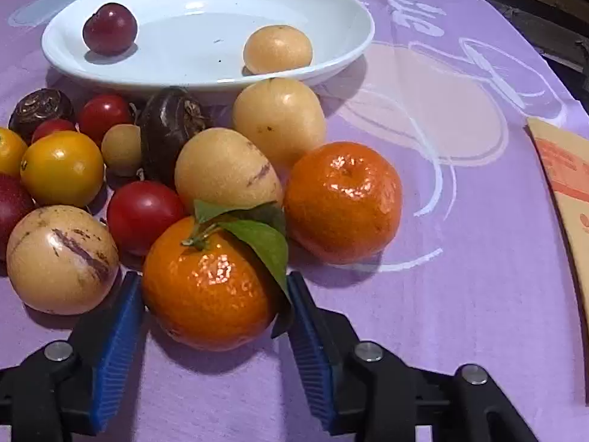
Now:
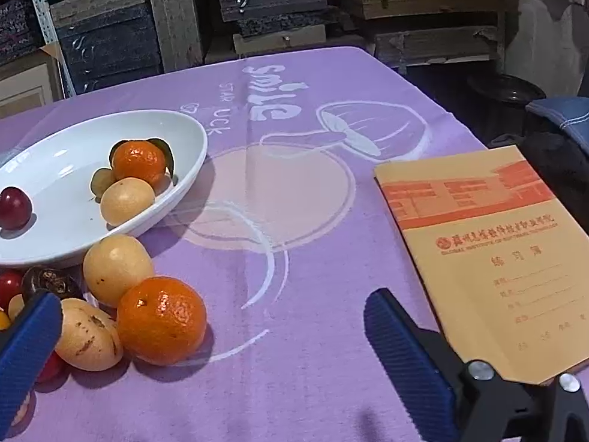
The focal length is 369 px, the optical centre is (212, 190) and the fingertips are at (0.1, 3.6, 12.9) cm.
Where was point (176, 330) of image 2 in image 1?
[382, 220]
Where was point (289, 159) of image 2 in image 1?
[440, 73]
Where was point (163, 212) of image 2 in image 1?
[327, 74]
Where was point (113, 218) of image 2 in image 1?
[259, 64]
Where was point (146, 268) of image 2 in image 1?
[323, 130]
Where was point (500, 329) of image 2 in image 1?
out of view
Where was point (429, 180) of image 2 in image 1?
[572, 153]
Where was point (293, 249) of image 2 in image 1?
[458, 167]
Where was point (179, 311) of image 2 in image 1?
[388, 196]
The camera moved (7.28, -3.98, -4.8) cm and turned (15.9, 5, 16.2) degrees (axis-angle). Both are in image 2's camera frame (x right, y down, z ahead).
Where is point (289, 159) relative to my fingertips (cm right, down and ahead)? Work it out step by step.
In image 1: (440, 73)
Lens distortion: too large to triangulate
Estimated depth: about 34.6 cm
Right of the camera: about 7.4 cm
Down from the camera: about -3.0 cm
Offset = (right, down, depth) - fingertips = (7.4, -3.0, 34.6) - (0.1, 3.6, 12.9) = (7.3, -6.6, 21.7) cm
Is that point where the fingertips would close? no
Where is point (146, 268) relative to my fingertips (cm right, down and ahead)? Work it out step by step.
In image 1: (323, 130)
Lens distortion: small
With the camera's turn undone = (323, 130) rotated by (-15.9, -5, -16.2) degrees = (281, 209)
Disparity in x = 281 - 146 = 135 px
Pixels from centre = 281 - 212 = 69 px
Depth = (focal length * move right - pixels from centre * move ahead) / disparity = (369 * 7.28 - 69 * (-4.8)) / 135 = (2686.32 - (-331.2)) / 135 = 3017.52 / 135 = 22.4 cm
Right of the camera: about -4.1 cm
Down from the camera: about 4.9 cm
Offset = (right, down, depth) - fingertips = (-4.1, 4.9, 22.4) - (0.1, 3.6, 12.9) = (-4.2, 1.3, 9.5) cm
Is that point where the fingertips would close? no
